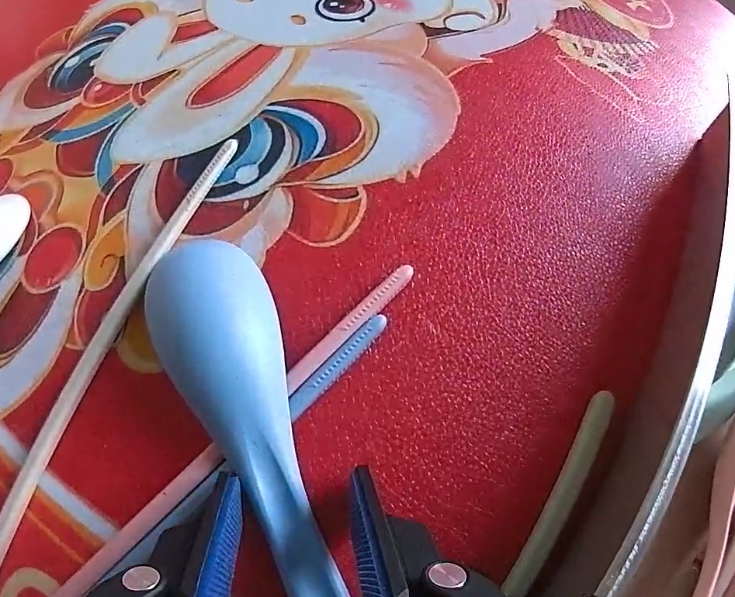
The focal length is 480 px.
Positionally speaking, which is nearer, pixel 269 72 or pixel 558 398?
pixel 558 398

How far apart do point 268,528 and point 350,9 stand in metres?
0.220

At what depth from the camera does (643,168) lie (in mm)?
176

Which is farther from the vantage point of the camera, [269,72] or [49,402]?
[269,72]

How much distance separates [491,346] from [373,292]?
0.128 feet

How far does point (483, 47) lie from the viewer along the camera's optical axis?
0.640ft

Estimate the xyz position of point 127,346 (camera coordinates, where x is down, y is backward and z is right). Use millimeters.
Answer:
(14, -135, -74)

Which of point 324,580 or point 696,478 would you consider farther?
point 696,478

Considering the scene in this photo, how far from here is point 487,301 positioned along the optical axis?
0.483 feet

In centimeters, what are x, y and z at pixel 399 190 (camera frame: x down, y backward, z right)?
(-3.7, -16.1, 1.1)

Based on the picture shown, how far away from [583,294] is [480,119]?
0.253 feet

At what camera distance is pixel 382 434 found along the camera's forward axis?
13.0cm

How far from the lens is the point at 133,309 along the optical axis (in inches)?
5.49

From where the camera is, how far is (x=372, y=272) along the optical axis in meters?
0.149

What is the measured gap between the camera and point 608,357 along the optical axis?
0.470 ft

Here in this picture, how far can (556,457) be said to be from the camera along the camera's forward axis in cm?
13.0

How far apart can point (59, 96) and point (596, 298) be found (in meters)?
0.240

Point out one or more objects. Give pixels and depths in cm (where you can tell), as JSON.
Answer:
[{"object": "white chopstick", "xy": [112, 317], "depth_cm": 13.4}, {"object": "metal tray", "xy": [710, 340]}, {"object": "blue chopstick", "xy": [337, 357], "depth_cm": 13.4}, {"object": "pink chopstick", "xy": [366, 307], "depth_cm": 13.9}, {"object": "blue spoon", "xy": [238, 386], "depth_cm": 11.6}, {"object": "green chopstick", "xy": [572, 472], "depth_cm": 12.4}]
